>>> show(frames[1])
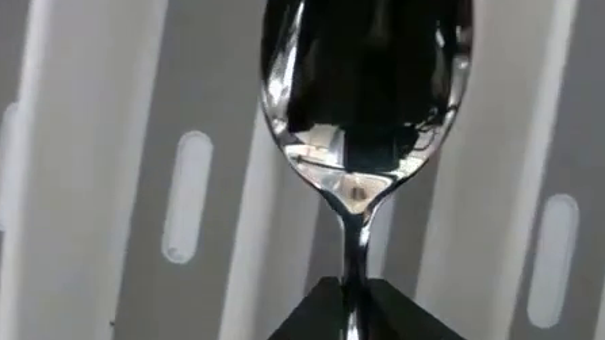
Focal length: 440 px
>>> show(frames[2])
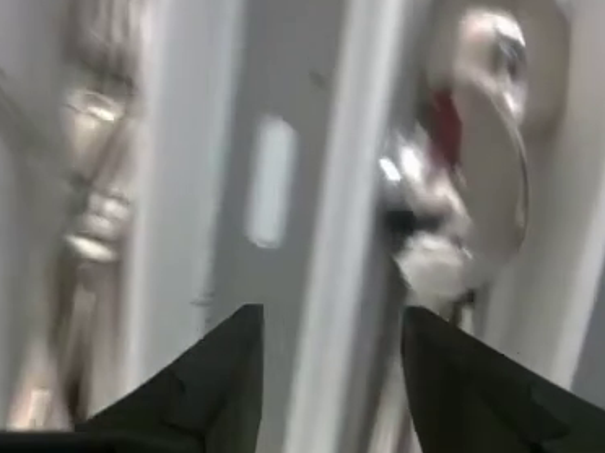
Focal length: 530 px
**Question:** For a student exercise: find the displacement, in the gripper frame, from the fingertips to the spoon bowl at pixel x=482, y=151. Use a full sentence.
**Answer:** For the tool tip to get to the spoon bowl at pixel x=482, y=151, move it 3.8 centimetres right, 2.9 centimetres up and 3.4 centimetres forward.

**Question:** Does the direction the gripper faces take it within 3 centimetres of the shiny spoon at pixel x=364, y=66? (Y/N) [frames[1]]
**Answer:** N

